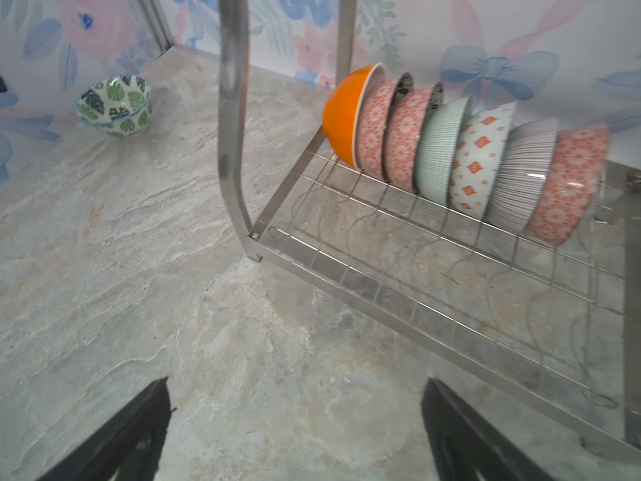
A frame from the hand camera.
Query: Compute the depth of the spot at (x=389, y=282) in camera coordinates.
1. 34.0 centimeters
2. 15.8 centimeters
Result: 1
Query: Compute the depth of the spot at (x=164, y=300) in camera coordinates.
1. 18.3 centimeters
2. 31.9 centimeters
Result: 2
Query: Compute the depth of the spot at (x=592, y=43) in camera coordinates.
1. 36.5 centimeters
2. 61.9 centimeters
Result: 1
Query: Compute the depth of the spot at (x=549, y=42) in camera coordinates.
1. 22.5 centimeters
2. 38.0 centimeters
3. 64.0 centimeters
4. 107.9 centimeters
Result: 2
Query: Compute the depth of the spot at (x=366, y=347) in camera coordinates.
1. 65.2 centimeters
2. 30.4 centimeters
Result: 2
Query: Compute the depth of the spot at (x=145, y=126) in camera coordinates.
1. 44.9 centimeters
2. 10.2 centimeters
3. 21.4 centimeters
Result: 1
